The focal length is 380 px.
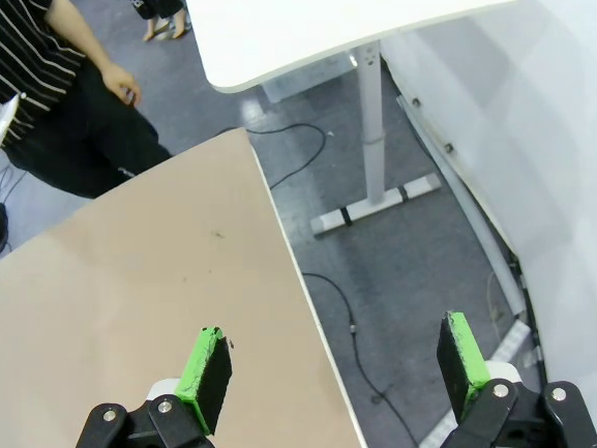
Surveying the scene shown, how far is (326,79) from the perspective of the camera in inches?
68.09

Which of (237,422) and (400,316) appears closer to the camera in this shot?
(237,422)

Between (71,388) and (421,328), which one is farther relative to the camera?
(421,328)

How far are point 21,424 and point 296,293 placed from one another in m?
0.475

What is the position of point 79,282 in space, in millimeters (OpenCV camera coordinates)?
(-317, 84, 478)

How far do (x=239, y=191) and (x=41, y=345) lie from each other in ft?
1.239

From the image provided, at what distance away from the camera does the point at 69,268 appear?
0.494m

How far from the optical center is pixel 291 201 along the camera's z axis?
5.051 feet

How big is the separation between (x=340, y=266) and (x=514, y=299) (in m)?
0.650

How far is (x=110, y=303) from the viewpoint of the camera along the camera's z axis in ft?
1.476

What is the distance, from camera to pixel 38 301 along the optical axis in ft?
1.590

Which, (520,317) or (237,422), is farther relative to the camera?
(520,317)

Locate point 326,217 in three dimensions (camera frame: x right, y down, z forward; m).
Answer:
(0.108, -0.024, 1.449)

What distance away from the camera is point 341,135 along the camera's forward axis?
161.8 centimetres

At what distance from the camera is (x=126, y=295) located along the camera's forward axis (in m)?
0.448

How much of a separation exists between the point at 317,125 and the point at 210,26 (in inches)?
44.37

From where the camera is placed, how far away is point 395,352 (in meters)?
1.211

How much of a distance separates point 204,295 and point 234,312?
4.5cm

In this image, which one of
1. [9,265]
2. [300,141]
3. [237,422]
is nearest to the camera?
[237,422]

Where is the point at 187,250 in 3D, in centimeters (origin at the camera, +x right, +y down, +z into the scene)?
(-13.7, 3.3, 45.2)

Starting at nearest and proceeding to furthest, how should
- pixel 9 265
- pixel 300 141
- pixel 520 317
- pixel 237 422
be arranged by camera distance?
pixel 237 422 < pixel 9 265 < pixel 520 317 < pixel 300 141

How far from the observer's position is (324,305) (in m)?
1.338

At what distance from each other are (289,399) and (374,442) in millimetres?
971
